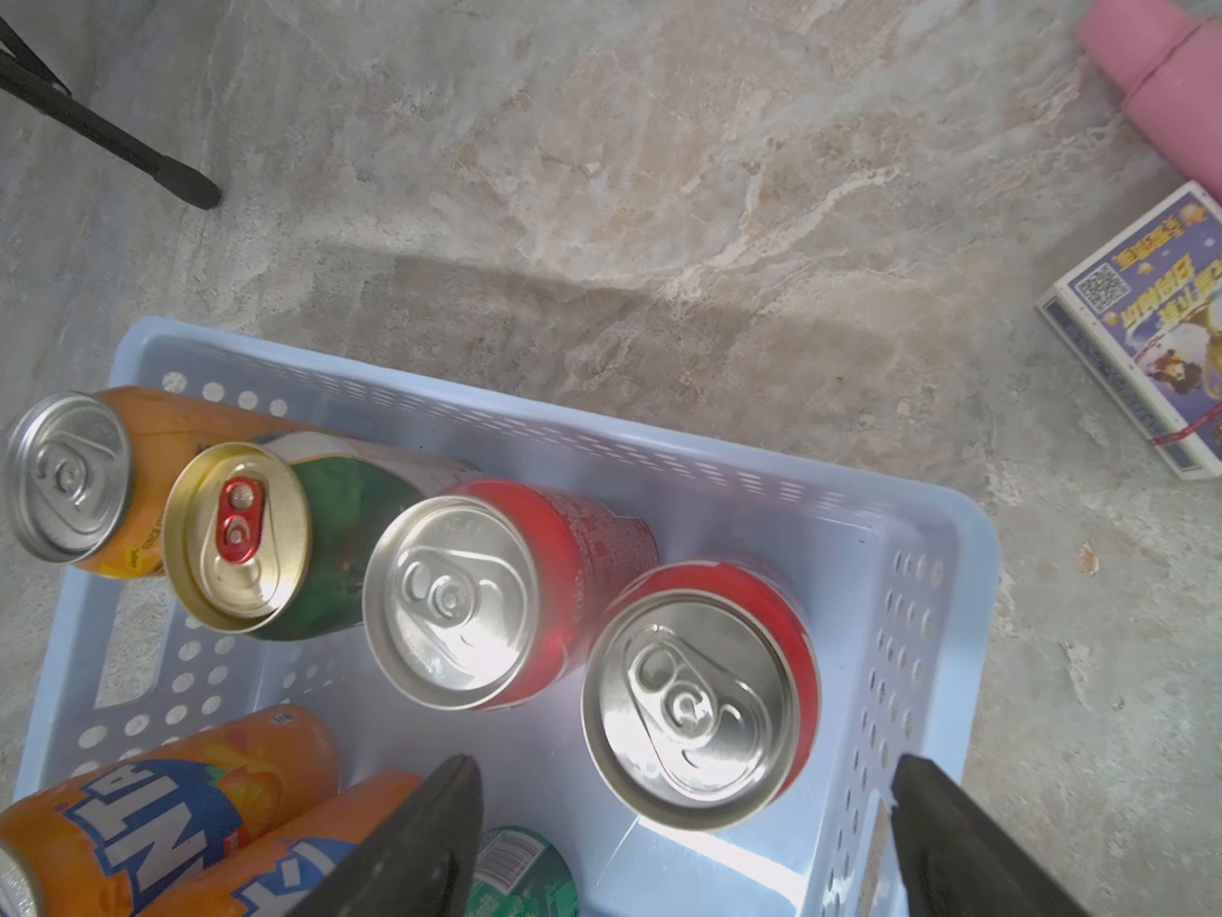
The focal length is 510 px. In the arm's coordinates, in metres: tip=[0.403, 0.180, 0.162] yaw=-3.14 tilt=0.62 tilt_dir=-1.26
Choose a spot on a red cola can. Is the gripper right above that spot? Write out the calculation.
Red cola can: at (502, 565)
Going straight down, the gripper lands at: (715, 723)
Error right in the picture ≈ -0.058 m
Error up in the picture ≈ 0.035 m
Picture right, in the arm's axes = (cos(yaw), sin(yaw)) = (cos(-3.14), sin(-3.14)) = (-1.000, -0.002)
Picture up, in the arm's axes = (-sin(yaw), cos(yaw)) = (0.002, -1.000)
Move = error right × picture right + error up × picture up = -0.058 × (-1.000, -0.002) + 0.035 × (0.002, -1.000) = (0.058, -0.035) m
Goal = tip + move = (0.403, 0.180) + (0.058, -0.035) = (0.461, 0.145) m
Distance to move = √(0.058² + (-0.035)²) = 0.068 m
Lined up (within 0.02 m)? 0.068 ≥ 0.02, so no
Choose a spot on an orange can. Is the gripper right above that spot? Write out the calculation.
Orange can: at (99, 453)
Going straight down, the gripper lands at: (715, 723)
Error right in the picture ≈ -0.208 m
Error up in the picture ≈ 0.067 m
Picture right, in the arm's axes = (cos(yaw), sin(yaw)) = (cos(-3.14), sin(-3.14)) = (-1.000, -0.002)
Picture up, in the arm's axes = (-sin(yaw), cos(yaw)) = (0.002, -1.000)
Move = error right × picture right + error up × picture up = -0.208 × (-1.000, -0.002) + 0.067 × (0.002, -1.000) = (0.208, -0.067) m
Goal = tip + move = (0.403, 0.180) + (0.208, -0.067) = (0.611, 0.113) m
Distance to move = √(0.208² + (-0.067)²) = 0.219 m
Lined up (within 0.02 m)? 0.219 ≥ 0.02, so no
